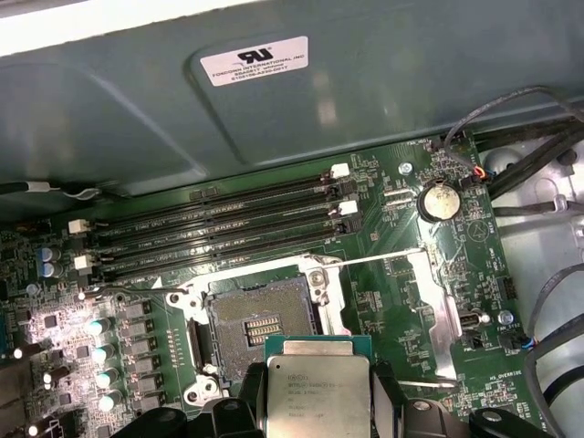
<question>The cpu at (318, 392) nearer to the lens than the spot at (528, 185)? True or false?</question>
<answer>True.</answer>
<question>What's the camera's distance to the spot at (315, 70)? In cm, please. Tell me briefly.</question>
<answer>Around 11.6 cm.</answer>
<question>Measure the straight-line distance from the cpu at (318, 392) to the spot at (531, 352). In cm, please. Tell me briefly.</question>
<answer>Roughly 11.5 cm in a straight line.</answer>
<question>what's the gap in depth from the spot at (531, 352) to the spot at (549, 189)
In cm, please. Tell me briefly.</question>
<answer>That's about 4.3 cm.</answer>
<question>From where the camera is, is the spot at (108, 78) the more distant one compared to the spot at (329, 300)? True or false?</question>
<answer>False.</answer>
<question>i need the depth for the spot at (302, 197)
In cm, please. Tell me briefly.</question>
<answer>It's roughly 20.8 cm from the lens.</answer>
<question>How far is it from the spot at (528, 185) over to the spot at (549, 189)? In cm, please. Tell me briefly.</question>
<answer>About 1.3 cm.</answer>
